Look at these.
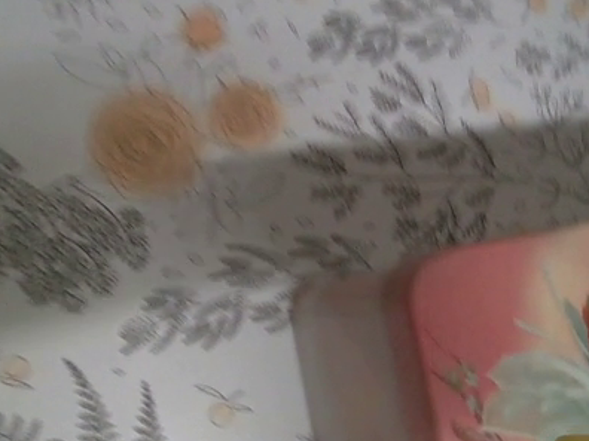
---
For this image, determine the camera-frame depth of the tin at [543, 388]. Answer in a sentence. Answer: I'd say 15.8 cm.
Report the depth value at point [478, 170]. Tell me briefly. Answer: 27.5 cm from the camera.
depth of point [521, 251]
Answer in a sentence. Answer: The depth is 16.5 cm.
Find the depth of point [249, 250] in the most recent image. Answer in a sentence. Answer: I'd say 22.3 cm.
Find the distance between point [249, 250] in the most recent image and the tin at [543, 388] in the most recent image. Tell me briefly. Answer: Looks like 11.2 cm.
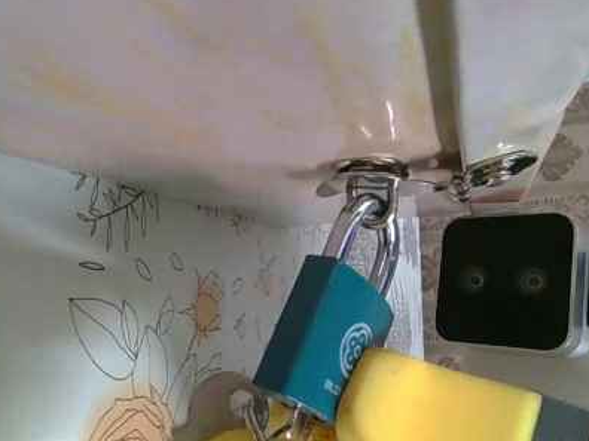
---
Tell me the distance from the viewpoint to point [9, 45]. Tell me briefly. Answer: Somewhere near 6.1 cm.
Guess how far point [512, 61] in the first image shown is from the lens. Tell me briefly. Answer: About 29.6 cm.
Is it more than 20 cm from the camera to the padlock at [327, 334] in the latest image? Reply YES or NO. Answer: NO
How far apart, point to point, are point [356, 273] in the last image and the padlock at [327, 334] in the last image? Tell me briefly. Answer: Roughly 1.2 cm.
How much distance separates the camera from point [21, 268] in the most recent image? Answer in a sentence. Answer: It's roughly 9.6 cm from the lens.
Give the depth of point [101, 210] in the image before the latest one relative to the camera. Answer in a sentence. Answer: That's 20.4 cm.
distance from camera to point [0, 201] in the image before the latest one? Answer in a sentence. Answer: It's about 19.1 cm away.
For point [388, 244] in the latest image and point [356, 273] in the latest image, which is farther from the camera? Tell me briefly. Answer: Point [388, 244] in the latest image.
